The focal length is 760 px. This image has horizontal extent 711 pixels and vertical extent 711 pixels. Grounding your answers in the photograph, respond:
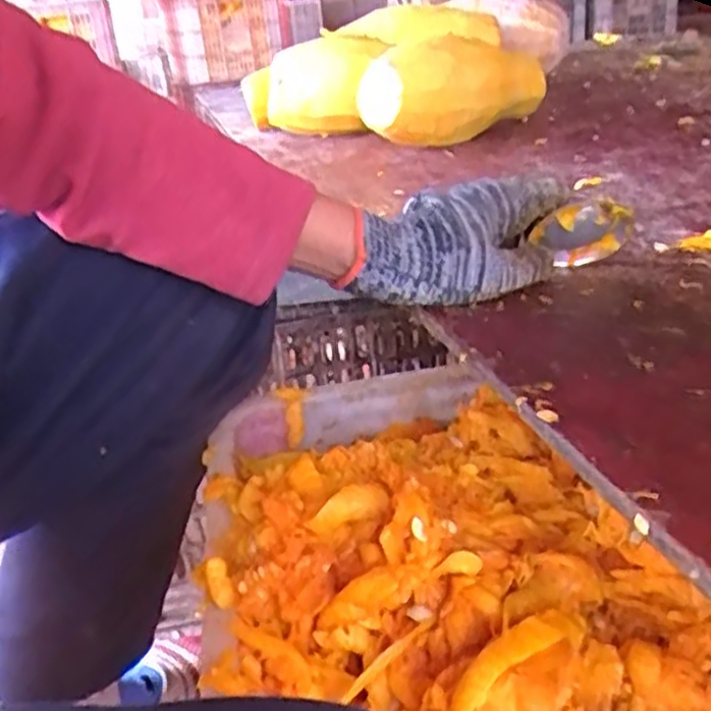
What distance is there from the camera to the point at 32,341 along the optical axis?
38.4cm

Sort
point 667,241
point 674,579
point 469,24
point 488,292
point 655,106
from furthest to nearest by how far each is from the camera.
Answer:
point 469,24 → point 655,106 → point 667,241 → point 488,292 → point 674,579

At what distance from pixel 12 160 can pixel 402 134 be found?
19.56 inches

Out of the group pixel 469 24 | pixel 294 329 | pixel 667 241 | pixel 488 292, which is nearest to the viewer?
pixel 488 292

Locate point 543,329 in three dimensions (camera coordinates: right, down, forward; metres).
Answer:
(0.102, -0.014, 0.411)

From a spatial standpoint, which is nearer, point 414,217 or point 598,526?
point 598,526

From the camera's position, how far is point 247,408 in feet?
1.64

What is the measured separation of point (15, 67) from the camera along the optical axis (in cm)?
33.4

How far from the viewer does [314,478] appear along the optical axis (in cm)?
39.0

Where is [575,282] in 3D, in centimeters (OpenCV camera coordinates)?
(13.2, -4.4, 45.6)

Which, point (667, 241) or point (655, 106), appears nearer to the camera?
point (667, 241)

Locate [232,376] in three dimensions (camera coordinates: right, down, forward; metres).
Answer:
(-0.073, 0.012, 0.453)

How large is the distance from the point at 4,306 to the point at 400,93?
0.50m

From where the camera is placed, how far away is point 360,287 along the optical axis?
0.43 metres

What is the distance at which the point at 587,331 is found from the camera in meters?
0.40

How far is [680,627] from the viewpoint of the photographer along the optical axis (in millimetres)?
316

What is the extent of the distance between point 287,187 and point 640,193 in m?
0.34

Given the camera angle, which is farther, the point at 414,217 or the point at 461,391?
the point at 461,391

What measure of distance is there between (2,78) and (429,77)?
1.716 feet

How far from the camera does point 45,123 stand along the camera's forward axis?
35.7 centimetres

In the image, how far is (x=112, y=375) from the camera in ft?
1.33

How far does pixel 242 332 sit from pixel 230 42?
1921 millimetres

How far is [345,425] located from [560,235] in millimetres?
186
